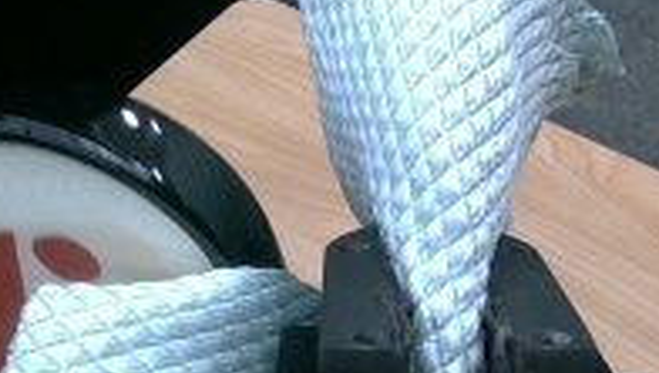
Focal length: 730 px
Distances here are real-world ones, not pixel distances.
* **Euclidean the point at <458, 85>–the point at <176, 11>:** 133 cm
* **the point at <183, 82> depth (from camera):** 55 cm
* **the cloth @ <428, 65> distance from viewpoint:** 9 cm
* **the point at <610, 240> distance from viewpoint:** 37 cm
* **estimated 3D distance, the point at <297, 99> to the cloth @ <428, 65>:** 42 cm
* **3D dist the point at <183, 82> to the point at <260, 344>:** 48 cm
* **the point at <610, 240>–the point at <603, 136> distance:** 91 cm
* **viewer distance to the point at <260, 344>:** 9 cm
